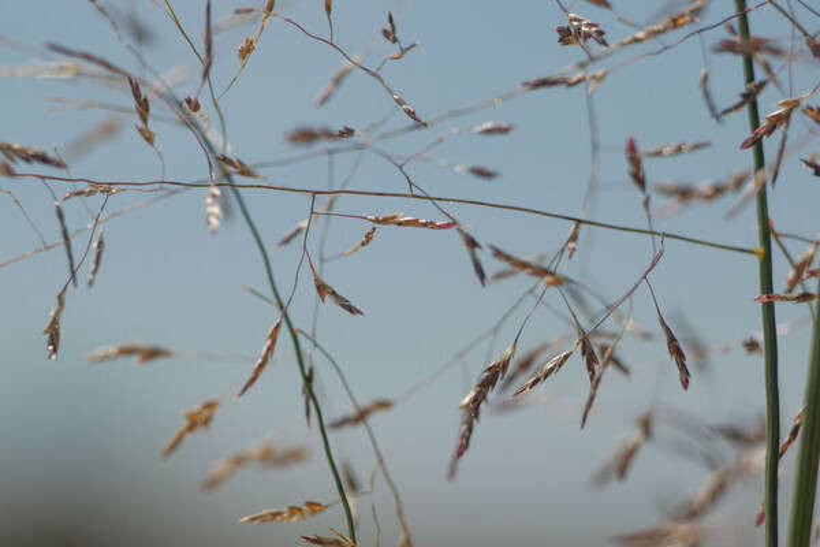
the green stem located at (x=276, y=291)–the grass spikelet located at (x=250, y=458) distance (inches): 0.8
the dried grass floret located at (x=130, y=350) z distance from camera (inches): 3.9
